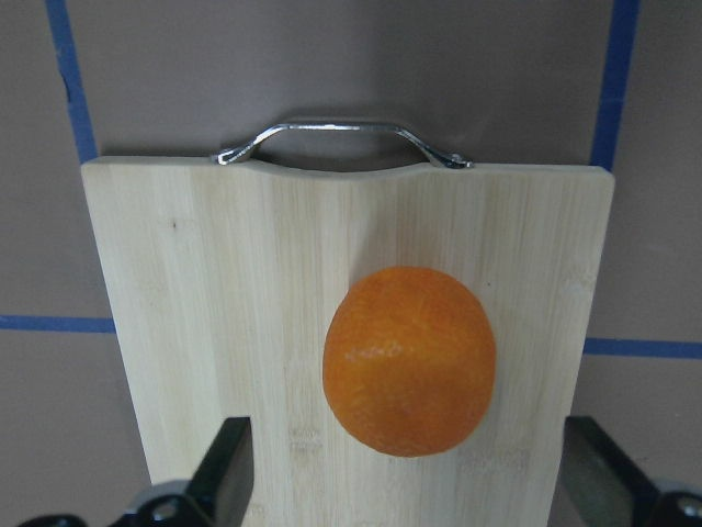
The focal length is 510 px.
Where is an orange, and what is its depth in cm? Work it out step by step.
Position in the image: (408, 368)
Edges: (324, 361), (495, 361)
Size in pixels = 495 - 324 = 171 px
Physical size ~ 6.7 cm
Depth = focal length * physical size / size in pixels = 510 * 6.7 / 171 = 20.0 cm
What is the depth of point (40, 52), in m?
0.231
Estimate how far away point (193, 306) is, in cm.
26.3
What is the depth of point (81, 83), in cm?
23.5
